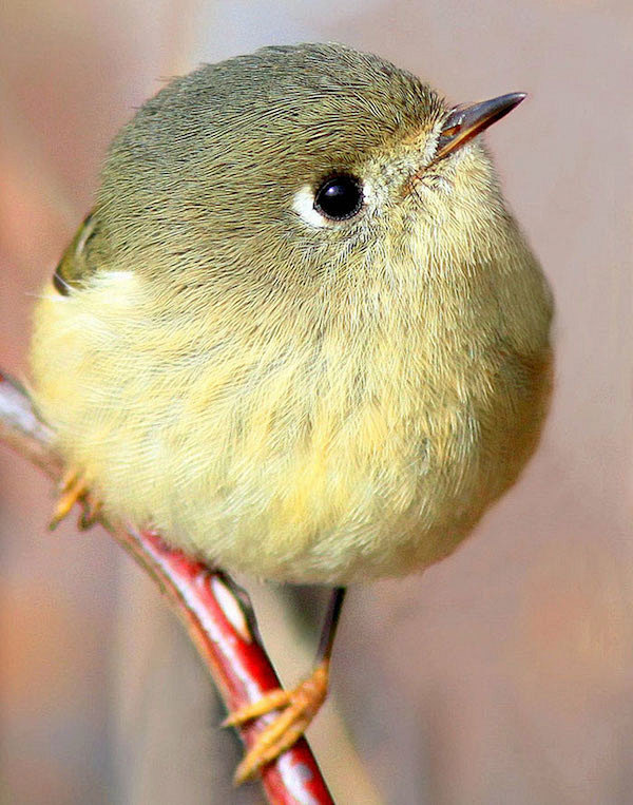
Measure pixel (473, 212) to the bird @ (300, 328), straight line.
The distance from pixel (473, 212) to the bird @ (300, 328) is 0.019 metres.
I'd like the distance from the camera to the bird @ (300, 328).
The z-distance from the camera to the bird @ (300, 328) is 0.143 metres.
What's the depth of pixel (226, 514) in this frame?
The picture puts pixel (226, 514) at a depth of 0.148 metres.
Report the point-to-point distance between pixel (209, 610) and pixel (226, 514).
Taking depth into account, pixel (209, 610) and pixel (226, 514) are 0.016 metres apart.
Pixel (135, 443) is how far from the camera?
The picture puts pixel (135, 443) at a depth of 0.150 metres.
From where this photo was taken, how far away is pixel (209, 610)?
In this image, the depth of pixel (209, 610) is roughly 0.159 metres.
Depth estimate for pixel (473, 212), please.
Measured from the camera, pixel (473, 212) is 0.143 metres away.
